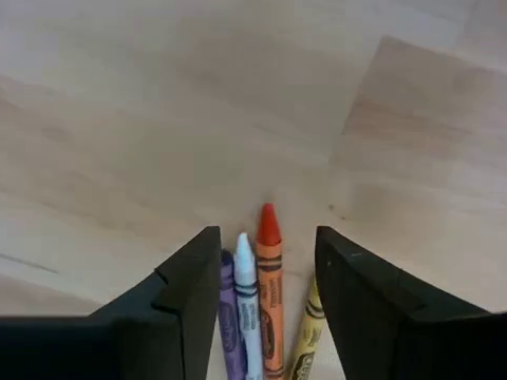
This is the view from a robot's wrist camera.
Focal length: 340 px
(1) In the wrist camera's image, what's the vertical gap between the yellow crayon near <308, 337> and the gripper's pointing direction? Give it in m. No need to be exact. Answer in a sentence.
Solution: The up/down offset of the yellow crayon near <308, 337> from the tool axis, in the end effector's frame, is 0.05 m down.
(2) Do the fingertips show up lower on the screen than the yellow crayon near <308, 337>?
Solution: No.
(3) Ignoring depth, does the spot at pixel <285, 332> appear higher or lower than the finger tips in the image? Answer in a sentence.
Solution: The spot at pixel <285, 332> is lower in the image.
